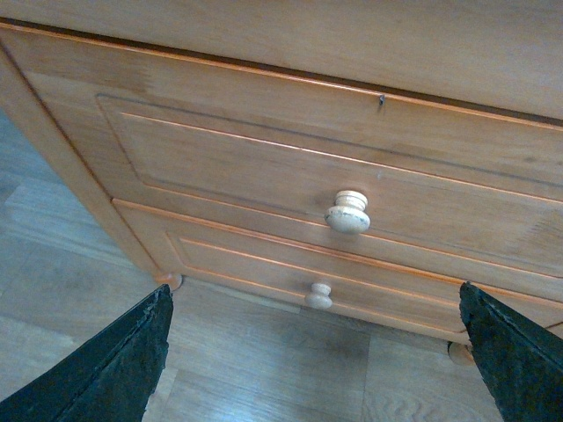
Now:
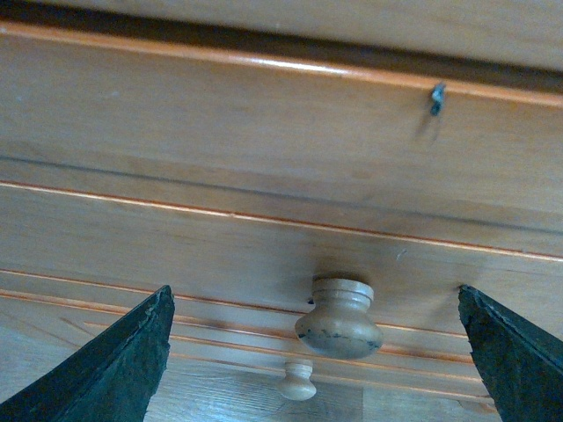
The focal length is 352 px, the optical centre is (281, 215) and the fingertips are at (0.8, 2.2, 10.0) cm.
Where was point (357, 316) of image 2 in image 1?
[356, 207]
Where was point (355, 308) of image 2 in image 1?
[357, 206]
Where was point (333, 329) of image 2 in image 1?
[344, 210]
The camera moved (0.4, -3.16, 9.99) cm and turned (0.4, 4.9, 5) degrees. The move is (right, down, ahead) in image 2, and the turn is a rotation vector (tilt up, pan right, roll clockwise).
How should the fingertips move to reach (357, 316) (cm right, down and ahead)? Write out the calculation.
Same point in image 1: (356, 207)
Lens distortion: small
With the camera's turn undone = (356, 207) rotated by (-0.4, -4.9, -5) degrees = (324, 204)
Disparity in y = 204 - 316 = -112 px
Pixels from centre = 204 - 215 = -11 px
Depth = (focal length × move down - pixels from centre × move ahead) / disparity = (352 × (-3.16) - (-11) × 9.99) / (-112) = (-1112.32 - (-109.89)) / (-112) = -1002.43 / (-112) = 9.0 cm
Right of the camera = (x - centre x) × depth / focal length = (357 - 281) × 9.0 / 352 = 1.9 cm
Down from the camera = (y - centre y) × depth / focal length = (316 - 215) × 9.0 / 352 = 2.6 cm
Offset = (right, down, depth) - fingertips = (1.9, 2.6, 9.0) - (0.8, 2.2, 10.0) = (1.1, 0.4, -1.0) cm
Would closing now pinch that exact spot? yes
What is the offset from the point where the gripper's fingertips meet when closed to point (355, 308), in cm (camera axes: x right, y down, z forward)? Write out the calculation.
Same point in image 1: (357, 206)
Lens distortion: small
With the camera's turn undone = (357, 206) rotated by (-0.4, -4.9, -5) degrees = (325, 203)
Disparity in y = 203 - 308 = -105 px
Pixels from centre = 203 - 215 = -12 px
Depth = (focal length × move down - pixels from centre × move ahead) / disparity = (352 × (-3.16) - (-12) × 9.99) / (-105) = (-1112.32 - (-119.88)) / (-105) = -992.44 / (-105) = 9.5 cm
Right of the camera = (x - centre x) × depth / focal length = (355 - 281) × 9.5 / 352 = 2.0 cm
Down from the camera = (y - centre y) × depth / focal length = (308 - 215) × 9.5 / 352 = 2.5 cm
Offset = (right, down, depth) - fingertips = (2.0, 2.5, 9.5) - (0.8, 2.2, 10.0) = (1.2, 0.3, -0.5) cm
Would closing now pinch that exact spot? yes
